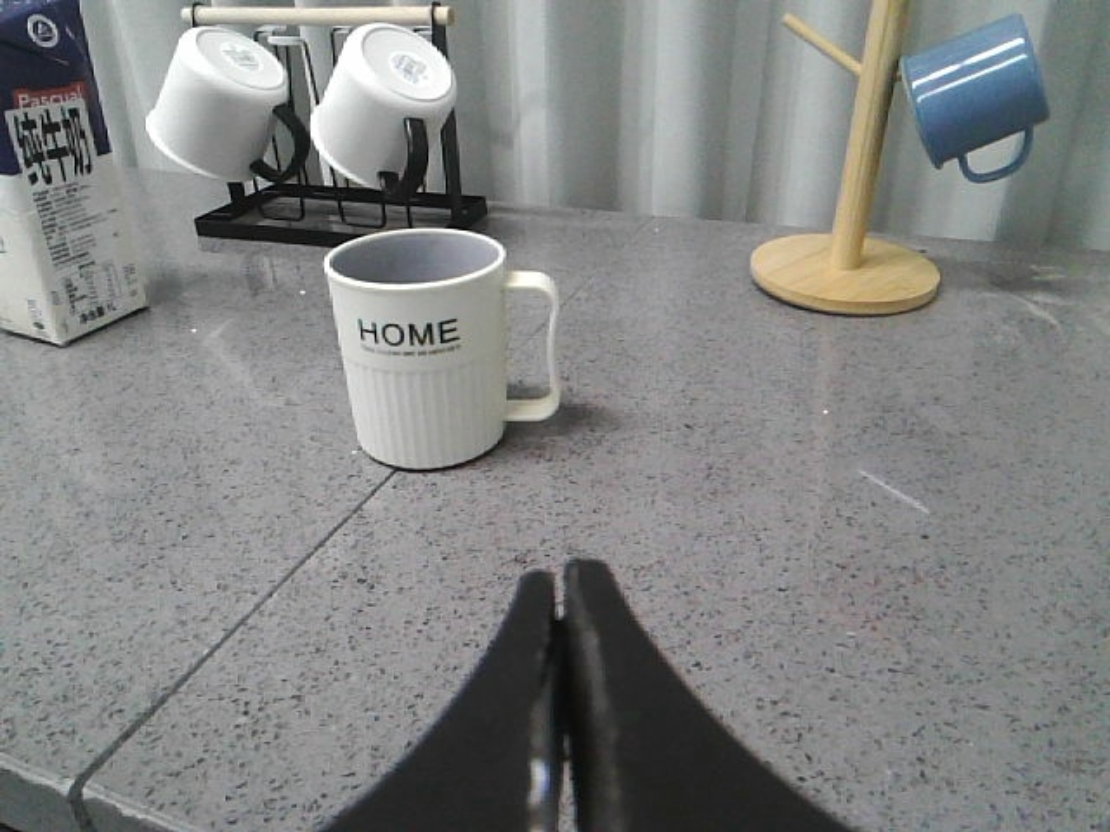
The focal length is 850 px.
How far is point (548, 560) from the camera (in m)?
0.35
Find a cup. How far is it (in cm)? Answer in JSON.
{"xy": [418, 293], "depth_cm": 35.9}
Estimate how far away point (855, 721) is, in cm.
27.7
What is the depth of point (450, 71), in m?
0.64
